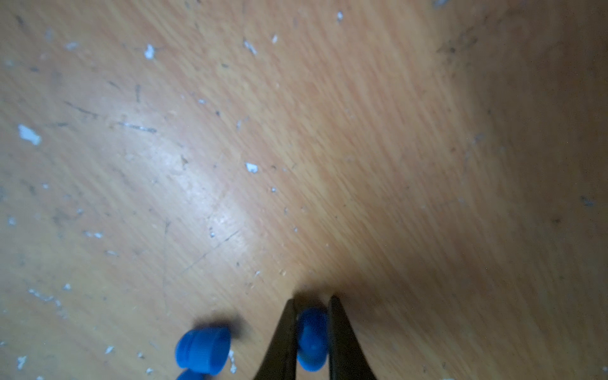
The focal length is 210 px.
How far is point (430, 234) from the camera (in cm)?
8.2
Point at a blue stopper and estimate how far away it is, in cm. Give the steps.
Position in the image: (203, 347)
Endpoints: (176, 346), (228, 352)
Apparent size = √((228 − 176)² + (352 − 346)²) = 52 px
Real size ≈ 2.3 cm
Depth = focal length × real size ÷ apparent size = 210 × 2.3 ÷ 52 = 9.3 cm
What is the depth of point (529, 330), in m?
0.094
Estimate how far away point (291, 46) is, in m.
0.067
